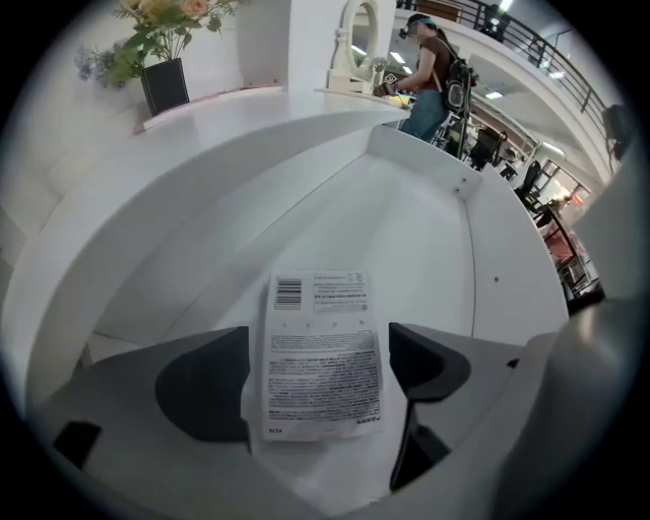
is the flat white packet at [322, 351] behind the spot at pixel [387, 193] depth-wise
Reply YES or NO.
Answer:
NO
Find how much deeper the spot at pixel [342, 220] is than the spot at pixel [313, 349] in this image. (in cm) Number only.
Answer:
9.7
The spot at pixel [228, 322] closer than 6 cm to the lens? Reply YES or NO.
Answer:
NO
